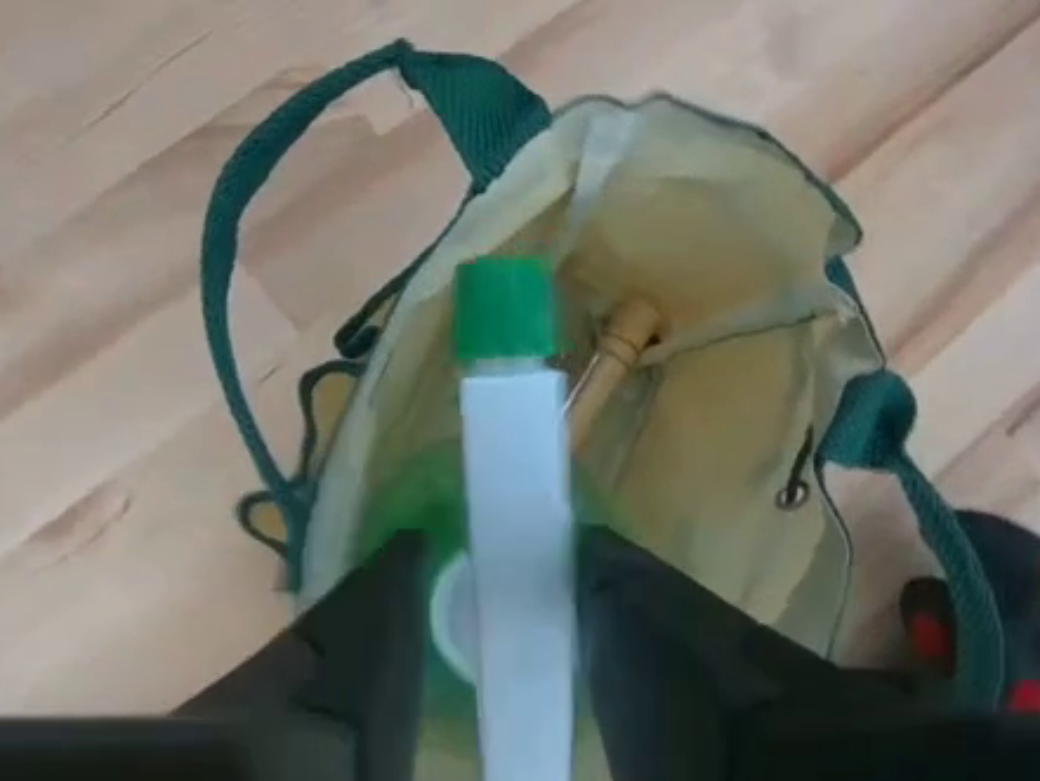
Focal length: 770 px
Which direction, right or left, would a robot push the green cap at (503, 284) to get it to the bag at (746, 373)?
Options: left | right

right

Compared with the green cap at (503, 284), is the bag at (746, 373) farther from the camera or closer to it?
Options: farther | closer

farther

Look at the pale wooden handle. Is the green cap at (503, 284) farther from the camera than that, or closer?
Options: farther | closer

closer

Would a finger opening of 1.2 in be too small for the green cap at (503, 284)?
Options: Yes | No

No

